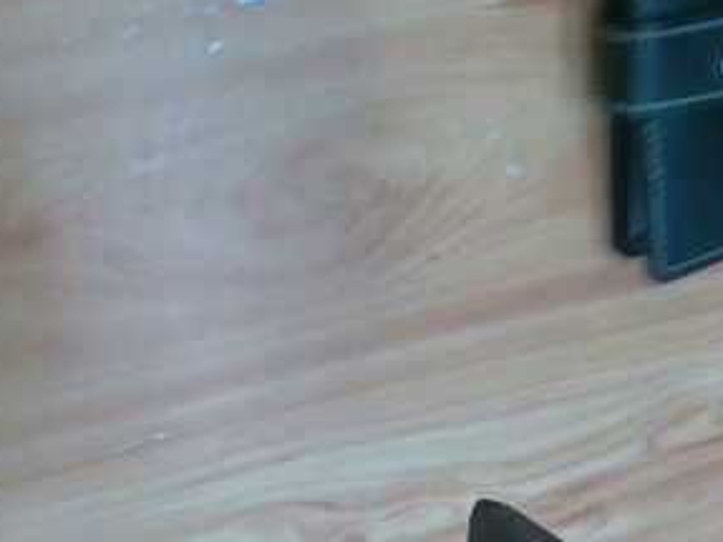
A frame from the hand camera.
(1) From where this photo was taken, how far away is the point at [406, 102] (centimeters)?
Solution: 25.8 centimeters
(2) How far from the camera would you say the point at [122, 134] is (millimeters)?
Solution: 230 millimeters
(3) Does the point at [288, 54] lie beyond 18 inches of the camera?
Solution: no
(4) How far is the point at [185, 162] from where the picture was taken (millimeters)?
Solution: 237 millimeters
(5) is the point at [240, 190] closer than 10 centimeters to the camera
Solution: no
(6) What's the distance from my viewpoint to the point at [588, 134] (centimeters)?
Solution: 28.3 centimeters
